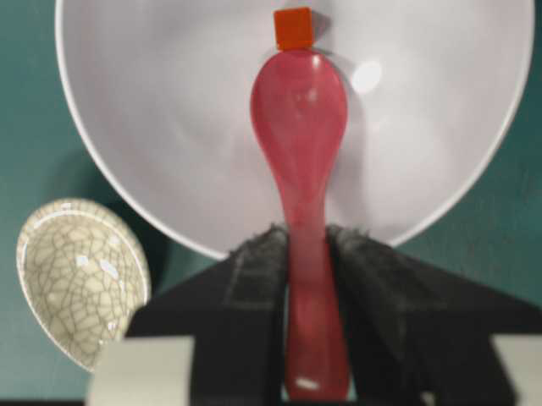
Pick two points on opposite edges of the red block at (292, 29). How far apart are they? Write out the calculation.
Actual size ≈ 1.5 cm
Edges: (274, 31), (313, 27)
Size in the image = √((313 - 274)² + (31 - 27)²) = 39 px
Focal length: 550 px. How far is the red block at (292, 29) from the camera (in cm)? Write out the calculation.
Distance = focal length × actual size / size in the image = 550 × 1.5 / 39 = 21.2 cm
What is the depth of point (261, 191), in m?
0.23
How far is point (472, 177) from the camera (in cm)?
18.3
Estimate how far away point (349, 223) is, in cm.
20.8
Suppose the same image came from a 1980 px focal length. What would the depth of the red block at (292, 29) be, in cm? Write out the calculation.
Distance = focal length × actual size / size in the image = 1980 × 1.5 / 39 = 76.2 cm
